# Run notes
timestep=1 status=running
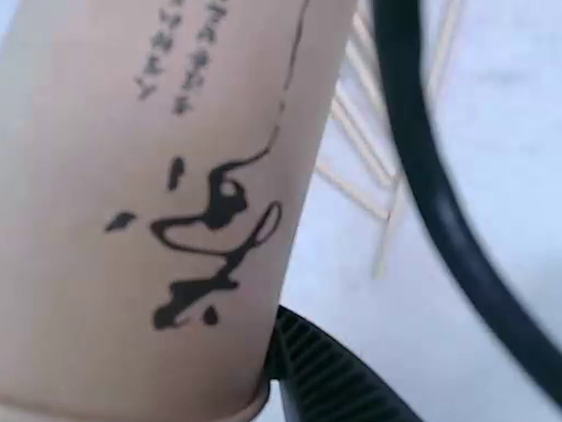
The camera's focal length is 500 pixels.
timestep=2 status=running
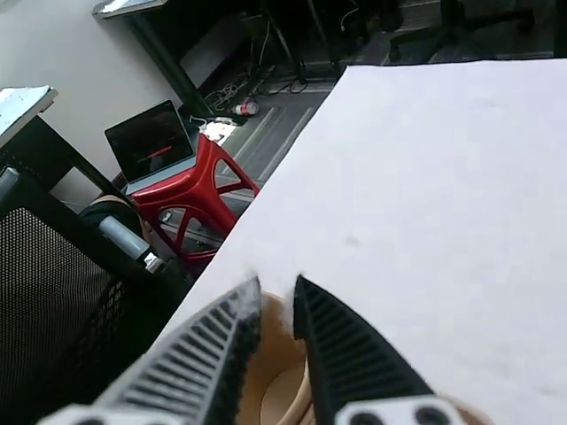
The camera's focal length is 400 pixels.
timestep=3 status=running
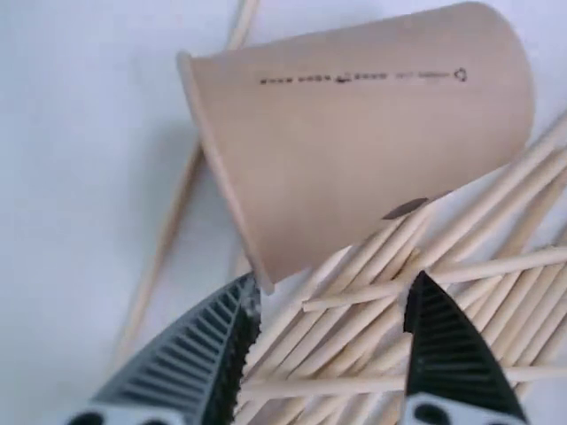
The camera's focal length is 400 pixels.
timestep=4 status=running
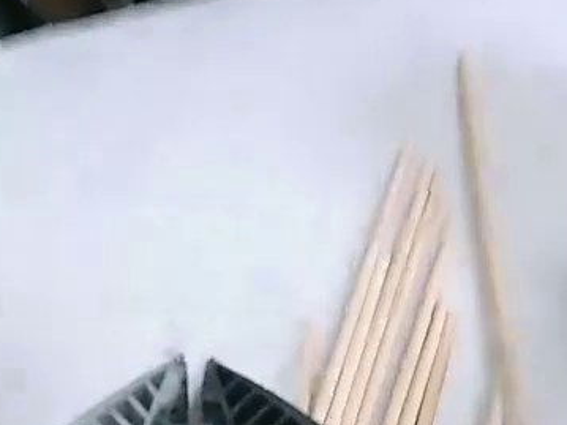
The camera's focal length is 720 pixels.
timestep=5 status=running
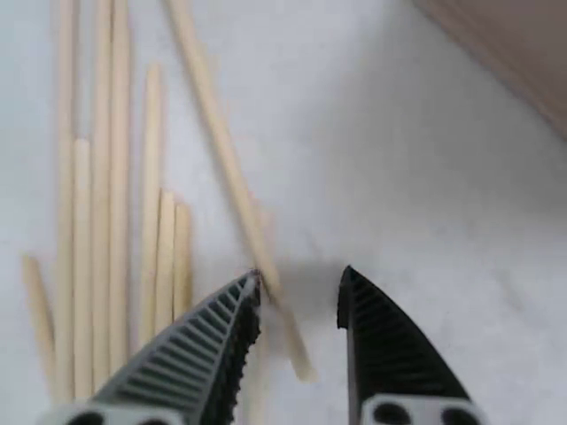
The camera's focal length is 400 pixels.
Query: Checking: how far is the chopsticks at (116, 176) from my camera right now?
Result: The distance from the camera to the chopsticks at (116, 176) is 144 millimetres.
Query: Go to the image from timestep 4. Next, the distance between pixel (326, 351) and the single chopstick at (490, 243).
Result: Between pixel (326, 351) and the single chopstick at (490, 243), the distance is 81 millimetres.
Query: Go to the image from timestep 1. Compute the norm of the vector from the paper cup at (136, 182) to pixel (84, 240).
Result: The distance of the paper cup at (136, 182) from pixel (84, 240) is about 17 millimetres.
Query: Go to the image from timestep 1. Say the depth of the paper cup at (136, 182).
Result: The z-distance from the camera to the paper cup at (136, 182) is 111 millimetres.
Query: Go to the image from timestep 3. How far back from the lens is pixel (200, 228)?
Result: Pixel (200, 228) has a depth from the camera of 152 millimetres.
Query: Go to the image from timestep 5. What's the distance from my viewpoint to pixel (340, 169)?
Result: Measured from the camera, pixel (340, 169) is 138 millimetres away.
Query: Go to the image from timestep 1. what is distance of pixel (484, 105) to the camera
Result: The distance between the camera and pixel (484, 105) comes out to 225 millimetres.
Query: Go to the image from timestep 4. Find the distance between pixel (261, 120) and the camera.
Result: The camera sees pixel (261, 120) at a depth of 334 millimetres.
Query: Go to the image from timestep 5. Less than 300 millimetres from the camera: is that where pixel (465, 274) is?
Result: Yep.
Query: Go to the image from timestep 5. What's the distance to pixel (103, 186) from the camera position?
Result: Judging by eye, pixel (103, 186) is 146 millimetres from the camera.
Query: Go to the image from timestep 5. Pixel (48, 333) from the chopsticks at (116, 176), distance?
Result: The real-world distance between pixel (48, 333) and the chopsticks at (116, 176) is approximately 73 millimetres.
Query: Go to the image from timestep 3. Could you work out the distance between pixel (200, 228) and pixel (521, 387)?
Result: In the real scene, pixel (200, 228) and pixel (521, 387) are separated by 145 millimetres, point to point.
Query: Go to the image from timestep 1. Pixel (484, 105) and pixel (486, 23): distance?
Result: From pixel (484, 105) to pixel (486, 23) it is 34 millimetres.
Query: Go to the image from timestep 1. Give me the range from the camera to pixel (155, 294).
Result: The distance between the lens and pixel (155, 294) is 113 millimetres.
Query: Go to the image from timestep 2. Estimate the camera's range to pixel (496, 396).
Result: From where the picture was taken, pixel (496, 396) is about 277 millimetres away.
